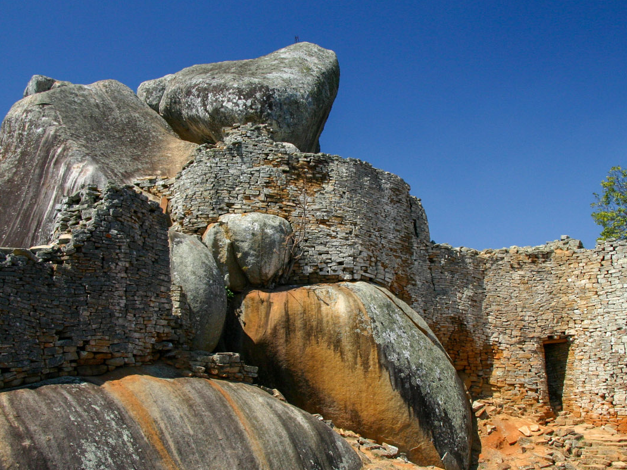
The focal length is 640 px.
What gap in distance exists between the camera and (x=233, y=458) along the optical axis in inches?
364

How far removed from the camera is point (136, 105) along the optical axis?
23209 mm

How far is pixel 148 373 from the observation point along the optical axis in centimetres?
1055

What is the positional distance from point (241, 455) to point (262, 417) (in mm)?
1093

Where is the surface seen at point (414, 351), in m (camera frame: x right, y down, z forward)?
(2.25, 2.60, 14.41)

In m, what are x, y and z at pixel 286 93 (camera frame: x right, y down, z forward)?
(-0.89, -4.69, 21.36)

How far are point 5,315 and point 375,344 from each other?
7.61 meters

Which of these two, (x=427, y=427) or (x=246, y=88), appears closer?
(x=427, y=427)

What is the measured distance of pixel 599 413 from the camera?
1710 cm

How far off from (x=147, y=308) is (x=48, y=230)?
5.46 metres

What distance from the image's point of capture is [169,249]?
12.2m

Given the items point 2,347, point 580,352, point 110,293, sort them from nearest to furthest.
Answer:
point 2,347, point 110,293, point 580,352

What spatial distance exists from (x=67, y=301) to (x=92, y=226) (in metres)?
1.35

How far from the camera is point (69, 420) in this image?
322 inches

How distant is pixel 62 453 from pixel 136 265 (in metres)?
4.05

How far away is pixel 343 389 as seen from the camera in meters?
13.3

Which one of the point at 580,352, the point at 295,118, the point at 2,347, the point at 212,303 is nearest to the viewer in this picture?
the point at 2,347

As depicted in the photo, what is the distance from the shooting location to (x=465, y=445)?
14090mm

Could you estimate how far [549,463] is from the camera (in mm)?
15545

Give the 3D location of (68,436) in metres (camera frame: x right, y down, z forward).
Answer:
(-3.04, 2.50, 7.90)

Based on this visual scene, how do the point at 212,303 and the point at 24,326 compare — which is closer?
the point at 24,326

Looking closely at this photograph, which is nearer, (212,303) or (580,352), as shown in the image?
(212,303)

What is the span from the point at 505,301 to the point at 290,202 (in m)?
7.32
